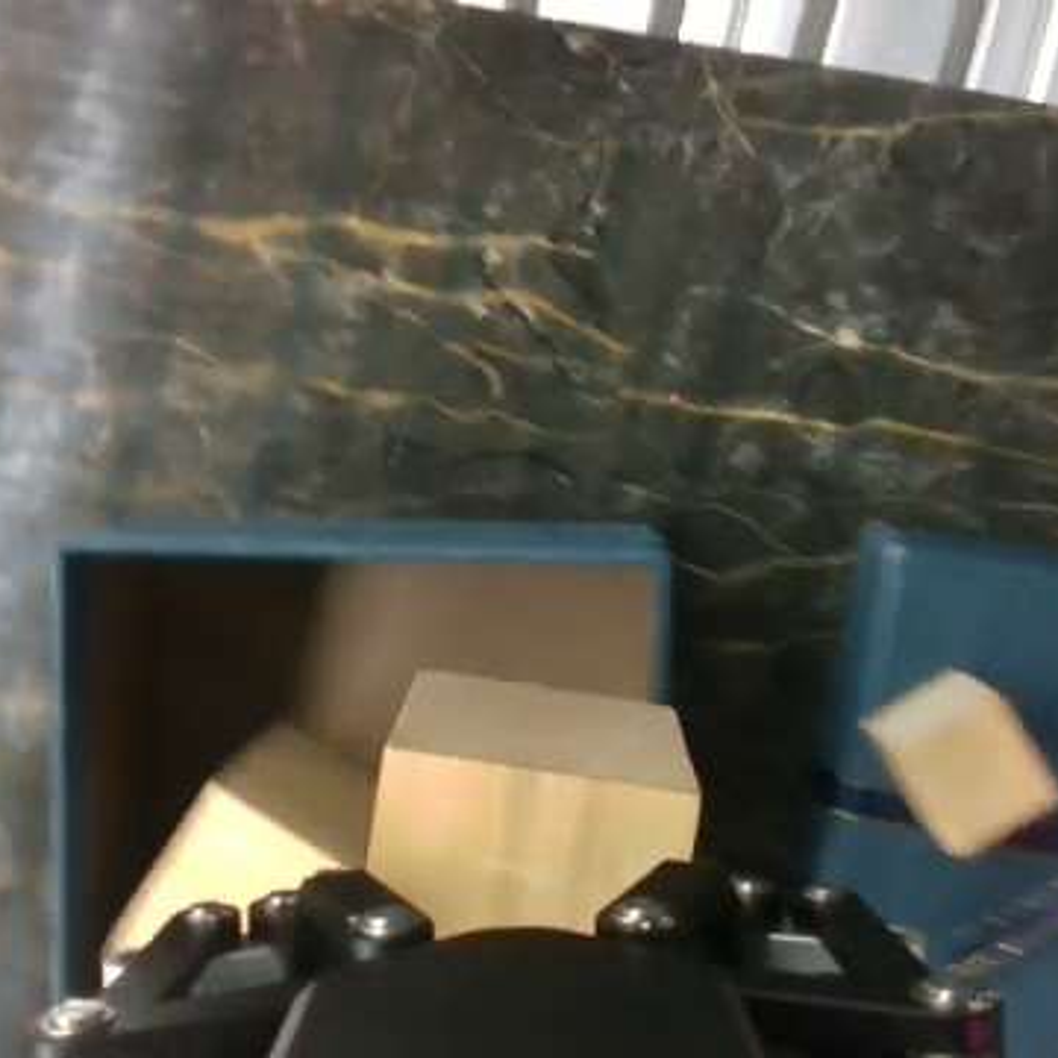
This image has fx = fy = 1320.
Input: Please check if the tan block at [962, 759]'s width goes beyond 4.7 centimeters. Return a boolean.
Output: false
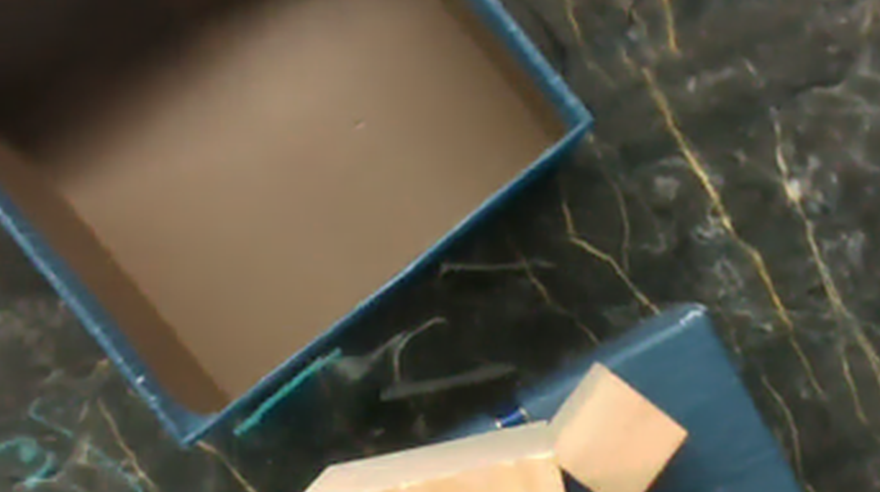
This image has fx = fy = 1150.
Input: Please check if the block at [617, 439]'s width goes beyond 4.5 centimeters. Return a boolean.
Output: false
